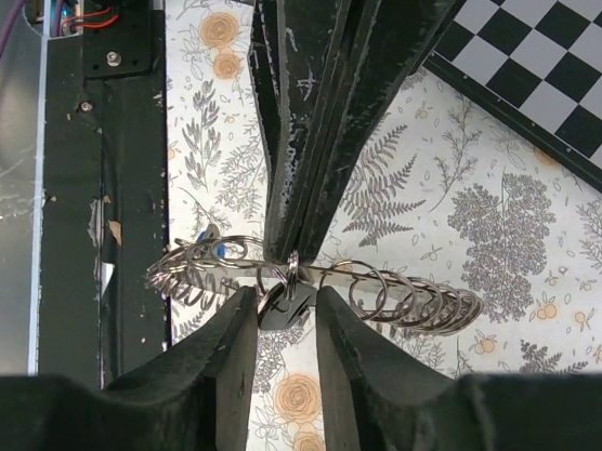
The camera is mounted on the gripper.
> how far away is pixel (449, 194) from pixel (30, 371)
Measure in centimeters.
40.7 centimeters
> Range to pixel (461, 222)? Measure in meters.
0.414 meters
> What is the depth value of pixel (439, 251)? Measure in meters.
0.410 meters
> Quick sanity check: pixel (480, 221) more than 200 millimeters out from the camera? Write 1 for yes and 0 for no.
1
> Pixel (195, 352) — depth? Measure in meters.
0.090 meters
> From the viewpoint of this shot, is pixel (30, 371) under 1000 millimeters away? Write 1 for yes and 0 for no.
1
